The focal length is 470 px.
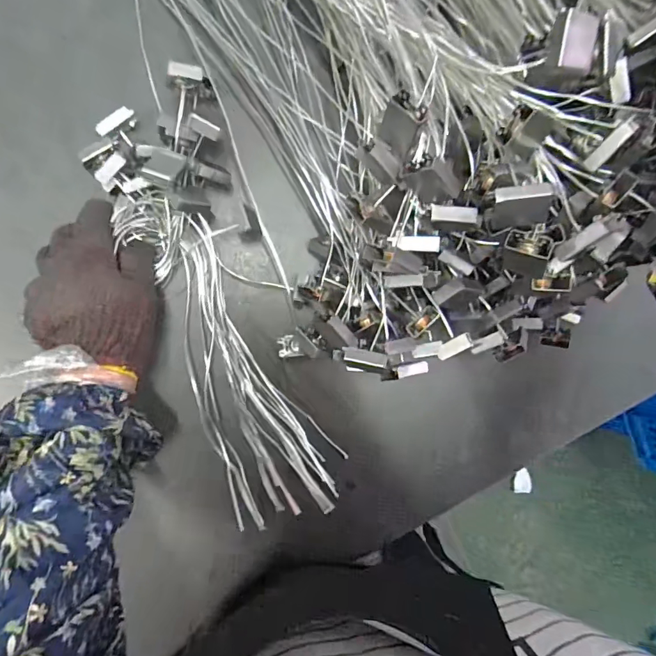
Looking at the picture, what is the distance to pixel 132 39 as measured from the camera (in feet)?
1.394

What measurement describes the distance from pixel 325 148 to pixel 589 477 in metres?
1.077

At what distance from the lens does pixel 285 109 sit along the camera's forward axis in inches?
15.80

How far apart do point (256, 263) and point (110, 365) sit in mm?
170

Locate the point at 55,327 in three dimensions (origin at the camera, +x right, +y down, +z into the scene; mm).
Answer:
(-200, 0, 346)

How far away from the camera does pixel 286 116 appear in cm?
40.3

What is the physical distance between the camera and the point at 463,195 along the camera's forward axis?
325 millimetres

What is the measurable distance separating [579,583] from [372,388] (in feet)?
3.497

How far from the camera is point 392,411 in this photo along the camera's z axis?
48.1 centimetres

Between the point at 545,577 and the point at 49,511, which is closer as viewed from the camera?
the point at 49,511

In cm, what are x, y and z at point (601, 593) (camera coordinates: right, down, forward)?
(66.4, 64.2, 115.9)

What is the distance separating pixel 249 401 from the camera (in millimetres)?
446

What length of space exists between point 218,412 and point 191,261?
0.142 meters

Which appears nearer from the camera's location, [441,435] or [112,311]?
[112,311]

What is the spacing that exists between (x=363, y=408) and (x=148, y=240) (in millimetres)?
261

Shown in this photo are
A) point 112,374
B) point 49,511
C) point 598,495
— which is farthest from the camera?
point 598,495

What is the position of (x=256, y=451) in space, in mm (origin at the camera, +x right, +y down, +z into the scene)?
(-69, 118, 455)

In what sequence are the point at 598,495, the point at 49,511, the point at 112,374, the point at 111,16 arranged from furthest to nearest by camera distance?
1. the point at 598,495
2. the point at 111,16
3. the point at 112,374
4. the point at 49,511

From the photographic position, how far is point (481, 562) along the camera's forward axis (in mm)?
1215

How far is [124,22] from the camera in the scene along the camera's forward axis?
424 mm

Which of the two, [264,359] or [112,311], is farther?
[264,359]

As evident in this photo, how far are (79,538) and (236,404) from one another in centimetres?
18.0

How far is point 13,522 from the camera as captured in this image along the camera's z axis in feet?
0.906
